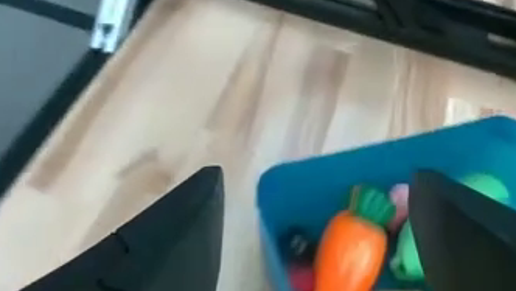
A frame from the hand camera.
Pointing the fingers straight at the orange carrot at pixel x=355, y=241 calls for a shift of 0.031 meters right and 0.119 meters down.
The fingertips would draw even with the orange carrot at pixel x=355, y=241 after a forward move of 0.144 meters.
